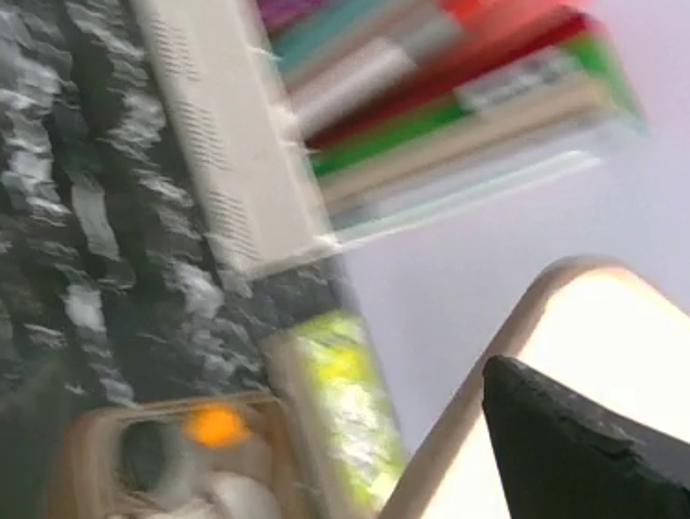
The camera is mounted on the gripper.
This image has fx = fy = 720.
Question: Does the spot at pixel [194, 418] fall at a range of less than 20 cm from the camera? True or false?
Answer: false

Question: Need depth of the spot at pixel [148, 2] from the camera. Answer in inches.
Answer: approx. 23.4 in

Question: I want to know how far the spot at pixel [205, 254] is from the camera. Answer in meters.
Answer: approx. 0.585 m

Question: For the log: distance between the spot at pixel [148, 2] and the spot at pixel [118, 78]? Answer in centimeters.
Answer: approx. 8.5 cm

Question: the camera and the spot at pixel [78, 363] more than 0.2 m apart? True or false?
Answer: true

